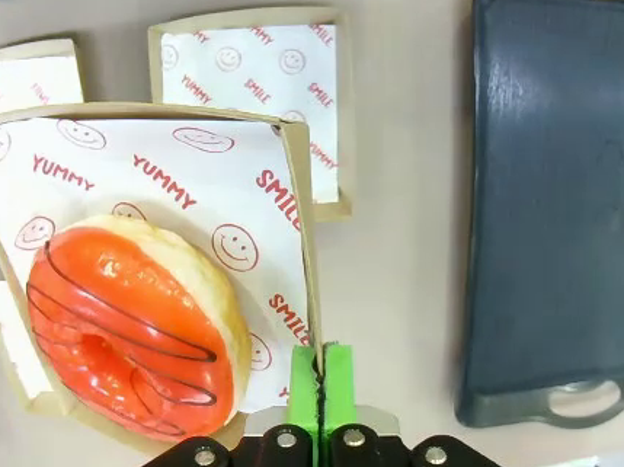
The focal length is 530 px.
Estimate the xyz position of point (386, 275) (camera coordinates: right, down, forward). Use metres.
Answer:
(0.060, 0.034, 0.420)

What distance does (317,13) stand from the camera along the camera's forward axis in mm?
343

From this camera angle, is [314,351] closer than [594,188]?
Yes

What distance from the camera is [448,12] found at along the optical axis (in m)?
0.344

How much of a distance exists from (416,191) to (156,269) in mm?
281

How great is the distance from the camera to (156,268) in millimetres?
145

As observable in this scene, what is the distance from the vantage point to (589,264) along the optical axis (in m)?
0.415

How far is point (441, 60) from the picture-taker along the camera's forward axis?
357 millimetres

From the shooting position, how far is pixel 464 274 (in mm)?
421

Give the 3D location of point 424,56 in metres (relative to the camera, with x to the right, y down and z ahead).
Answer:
(0.080, -0.126, 0.356)

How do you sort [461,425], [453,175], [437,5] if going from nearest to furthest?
[437,5] < [453,175] < [461,425]

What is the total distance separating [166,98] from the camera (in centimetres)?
36.3

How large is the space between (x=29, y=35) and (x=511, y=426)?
0.564 meters

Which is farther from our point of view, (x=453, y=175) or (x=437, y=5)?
(x=453, y=175)

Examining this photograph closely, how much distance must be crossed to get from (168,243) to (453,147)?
0.283 metres

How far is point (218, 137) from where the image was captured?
0.433 ft

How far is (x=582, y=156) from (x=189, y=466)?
38.6 centimetres

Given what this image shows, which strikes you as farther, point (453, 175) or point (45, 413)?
point (45, 413)

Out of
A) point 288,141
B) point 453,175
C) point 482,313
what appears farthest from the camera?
point 482,313

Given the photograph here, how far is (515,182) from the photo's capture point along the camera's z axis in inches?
15.21

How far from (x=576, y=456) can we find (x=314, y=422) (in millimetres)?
537

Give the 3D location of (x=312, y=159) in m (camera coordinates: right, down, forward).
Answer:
(0.000, -0.054, 0.383)

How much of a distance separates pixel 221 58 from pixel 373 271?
20.0 cm
